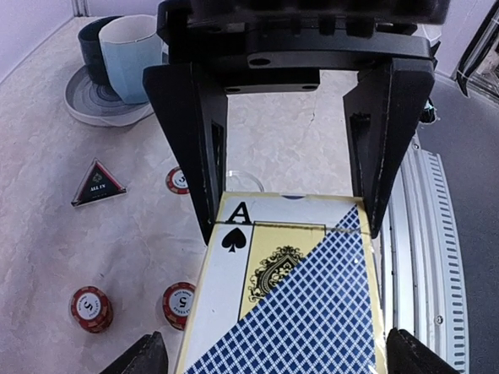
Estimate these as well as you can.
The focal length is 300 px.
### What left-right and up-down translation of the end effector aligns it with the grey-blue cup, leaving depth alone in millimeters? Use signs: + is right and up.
(-161, +129)

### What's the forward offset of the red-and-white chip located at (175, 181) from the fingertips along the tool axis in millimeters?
253

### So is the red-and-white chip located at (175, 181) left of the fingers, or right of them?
left

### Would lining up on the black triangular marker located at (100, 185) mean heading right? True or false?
False

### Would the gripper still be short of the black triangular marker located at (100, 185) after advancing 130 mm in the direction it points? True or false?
True

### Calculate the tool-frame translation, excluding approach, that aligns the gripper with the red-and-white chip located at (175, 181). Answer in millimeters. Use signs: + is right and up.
(-112, -38)

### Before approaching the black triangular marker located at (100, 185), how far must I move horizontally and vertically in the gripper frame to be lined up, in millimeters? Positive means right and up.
(-202, -31)

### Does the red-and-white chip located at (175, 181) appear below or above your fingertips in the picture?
Above

